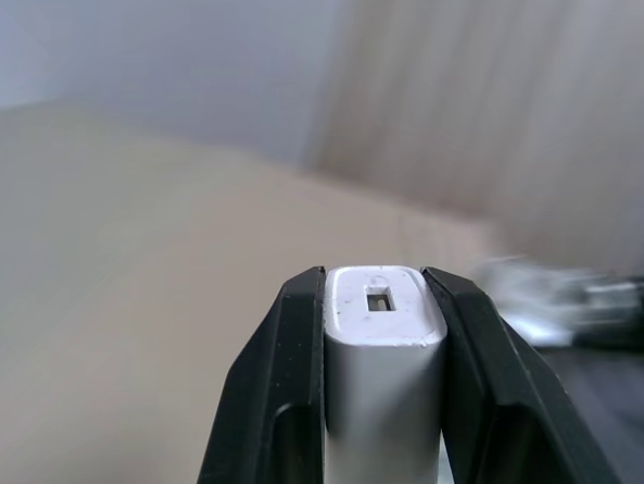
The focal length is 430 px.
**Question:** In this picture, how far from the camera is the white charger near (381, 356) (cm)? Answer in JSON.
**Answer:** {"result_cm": 7.0}

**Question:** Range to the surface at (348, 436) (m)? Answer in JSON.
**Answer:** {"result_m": 0.077}

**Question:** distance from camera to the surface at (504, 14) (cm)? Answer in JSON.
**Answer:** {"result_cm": 102.2}

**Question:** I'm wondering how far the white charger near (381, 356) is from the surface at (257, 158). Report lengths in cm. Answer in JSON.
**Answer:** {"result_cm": 82.7}

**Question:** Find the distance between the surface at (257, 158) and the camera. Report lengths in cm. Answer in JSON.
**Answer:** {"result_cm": 86.4}

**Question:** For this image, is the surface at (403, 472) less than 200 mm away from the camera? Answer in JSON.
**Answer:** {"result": true}

